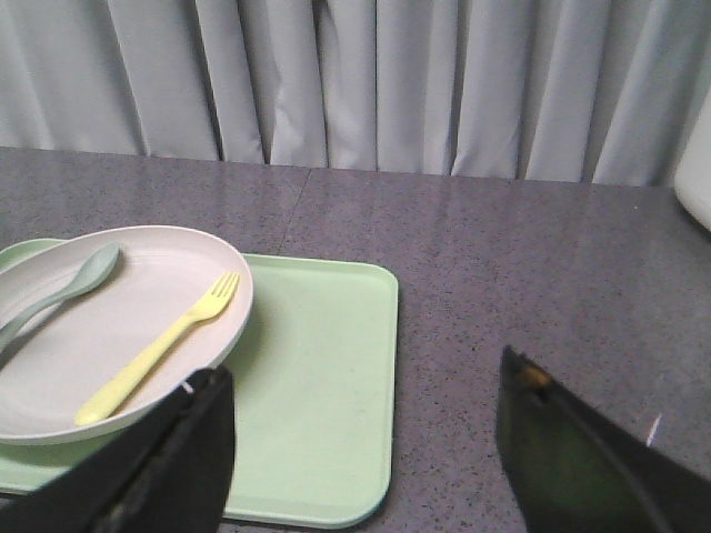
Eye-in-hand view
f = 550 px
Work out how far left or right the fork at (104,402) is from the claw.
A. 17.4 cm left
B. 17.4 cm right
A. 17.4 cm left
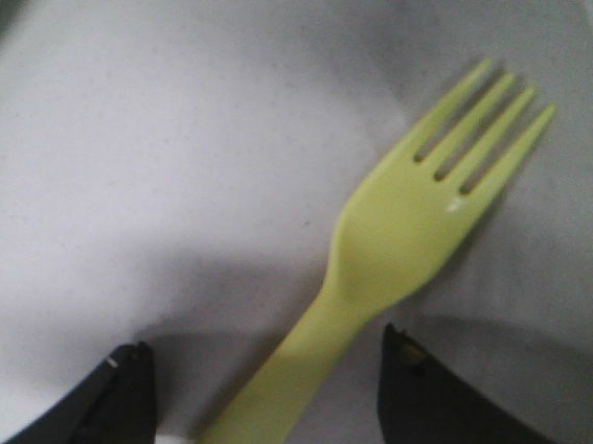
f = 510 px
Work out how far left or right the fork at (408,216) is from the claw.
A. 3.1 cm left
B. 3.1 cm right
B. 3.1 cm right
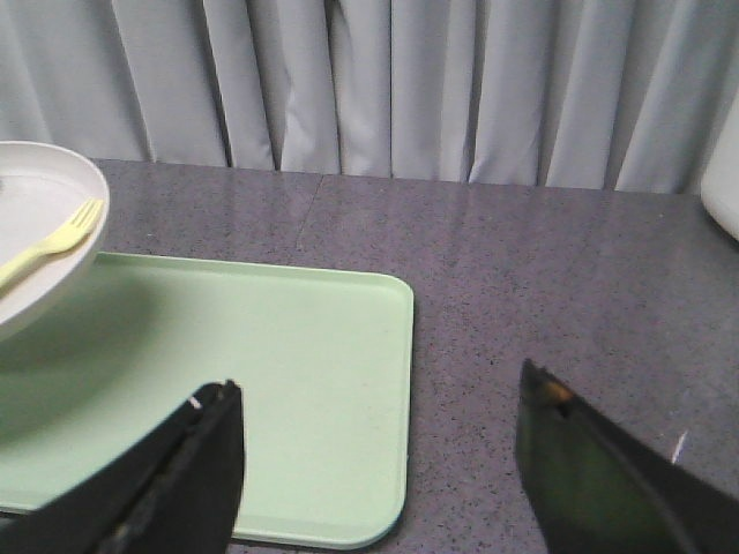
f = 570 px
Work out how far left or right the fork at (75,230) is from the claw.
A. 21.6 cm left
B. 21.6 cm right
A. 21.6 cm left
